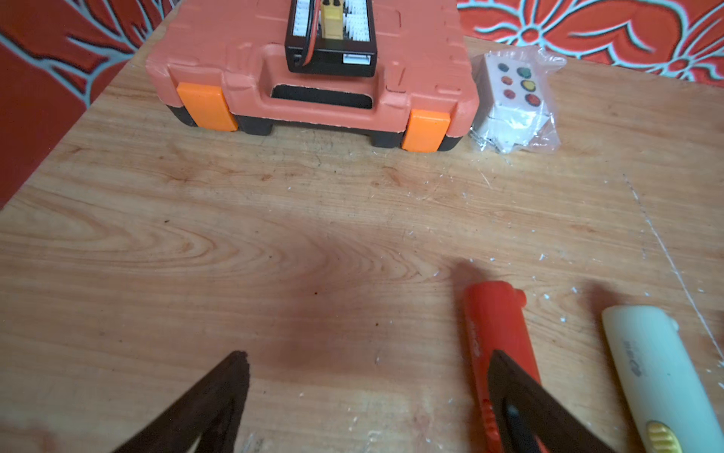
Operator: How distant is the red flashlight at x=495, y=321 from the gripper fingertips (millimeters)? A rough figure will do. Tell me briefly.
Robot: The gap is 105 millimetres.
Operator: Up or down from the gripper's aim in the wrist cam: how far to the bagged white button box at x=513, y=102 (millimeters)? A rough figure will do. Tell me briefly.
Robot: Offset is 72 millimetres up.
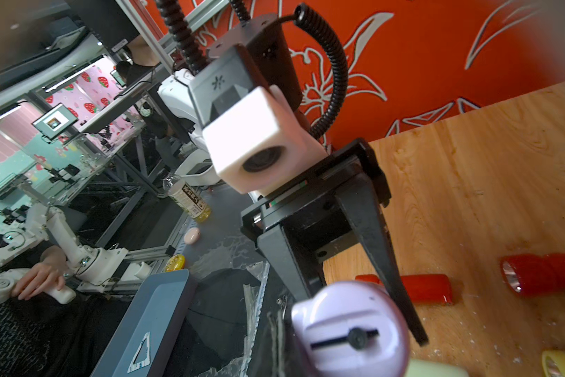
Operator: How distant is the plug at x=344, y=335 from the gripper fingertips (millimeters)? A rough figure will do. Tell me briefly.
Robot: The gap is 31 millimetres.
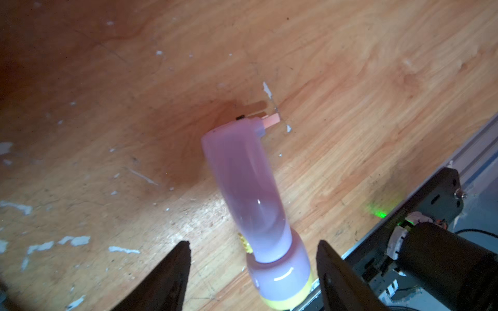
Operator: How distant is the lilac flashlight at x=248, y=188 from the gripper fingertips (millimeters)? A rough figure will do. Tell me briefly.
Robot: The gap is 30 millimetres.
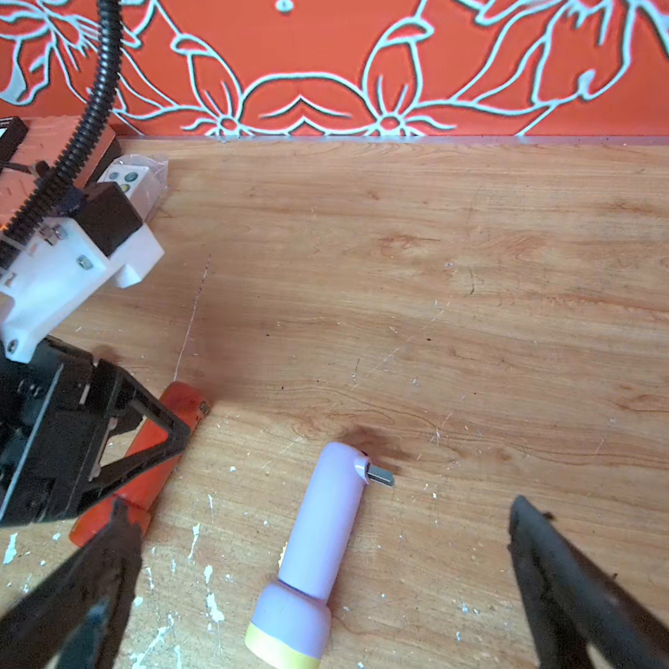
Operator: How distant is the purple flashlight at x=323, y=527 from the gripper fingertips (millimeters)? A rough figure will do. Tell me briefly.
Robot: The gap is 174 millimetres.
